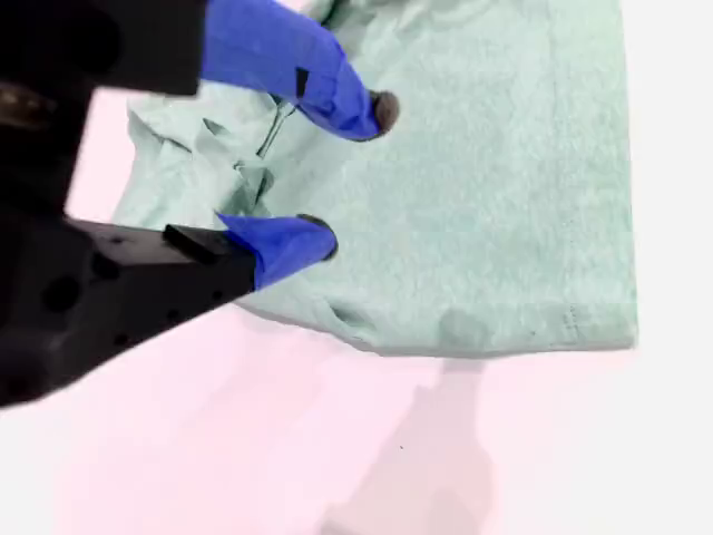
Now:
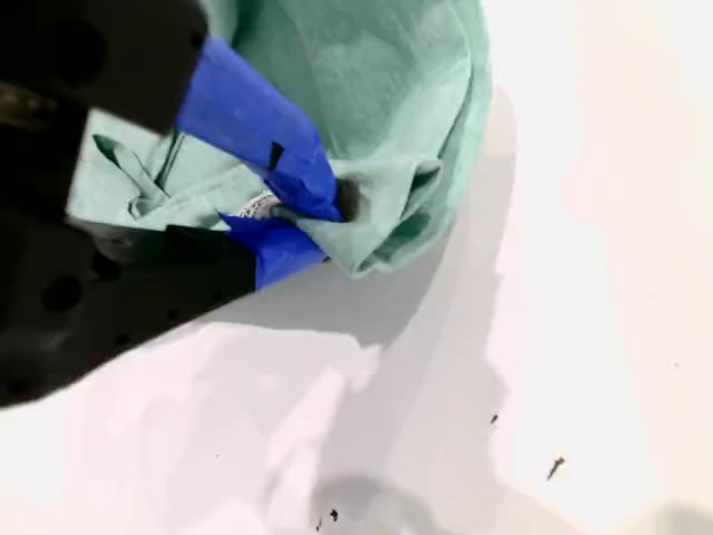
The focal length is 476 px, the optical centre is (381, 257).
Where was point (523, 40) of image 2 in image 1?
out of view
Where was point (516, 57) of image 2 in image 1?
out of view
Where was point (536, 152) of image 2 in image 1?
out of view
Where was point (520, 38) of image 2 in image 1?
out of view
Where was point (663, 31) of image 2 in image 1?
out of view
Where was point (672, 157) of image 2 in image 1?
out of view
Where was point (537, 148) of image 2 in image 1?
out of view
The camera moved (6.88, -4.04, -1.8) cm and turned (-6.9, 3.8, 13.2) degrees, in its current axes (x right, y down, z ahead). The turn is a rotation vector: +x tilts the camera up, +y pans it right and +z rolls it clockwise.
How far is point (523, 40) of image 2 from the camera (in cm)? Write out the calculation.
Match in image 1: out of view, so can't triangulate
Depth by eye ≈ 14.5 cm
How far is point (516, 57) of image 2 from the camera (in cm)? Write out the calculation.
Match in image 1: out of view, so can't triangulate
Depth by eye ≈ 14.6 cm
